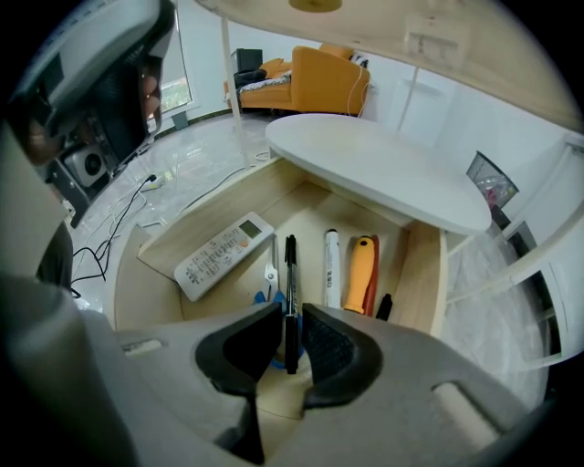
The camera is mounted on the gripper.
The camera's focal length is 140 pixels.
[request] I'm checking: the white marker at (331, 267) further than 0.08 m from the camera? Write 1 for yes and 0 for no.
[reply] 1
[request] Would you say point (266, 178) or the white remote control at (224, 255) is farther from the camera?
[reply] Comparing point (266, 178) with the white remote control at (224, 255), the object at greater depth is point (266, 178).
